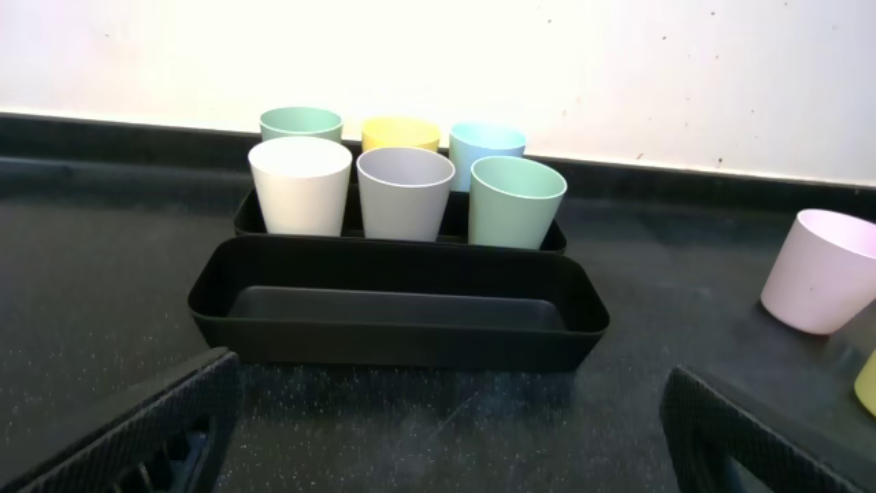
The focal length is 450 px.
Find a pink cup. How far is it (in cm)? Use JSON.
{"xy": [821, 269], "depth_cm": 33.6}
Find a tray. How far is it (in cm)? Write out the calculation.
Pixel: (397, 341)
Endpoints: (189, 296), (605, 310)
Apparent span = √((605 - 189)² + (310 - 296)²) = 416 px
Actual span ≈ 26.4 cm
Depth = focal length × actual span / apparent span = 450 × 26.4 / 416 = 28.6 cm
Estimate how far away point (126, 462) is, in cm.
6.4
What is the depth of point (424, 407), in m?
0.265
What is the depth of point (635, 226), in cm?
47.2
